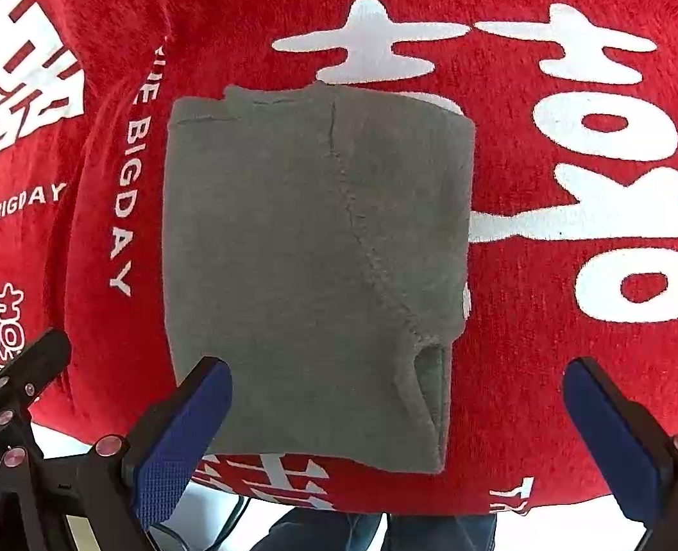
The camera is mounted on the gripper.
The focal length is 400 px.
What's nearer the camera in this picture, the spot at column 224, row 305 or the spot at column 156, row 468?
the spot at column 156, row 468

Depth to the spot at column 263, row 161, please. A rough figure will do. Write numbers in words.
twenty-seven centimetres

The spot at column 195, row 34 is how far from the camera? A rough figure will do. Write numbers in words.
thirty-four centimetres

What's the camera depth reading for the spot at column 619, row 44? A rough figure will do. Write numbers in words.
twenty-four centimetres

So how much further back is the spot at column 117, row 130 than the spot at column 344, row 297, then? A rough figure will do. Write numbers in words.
fourteen centimetres

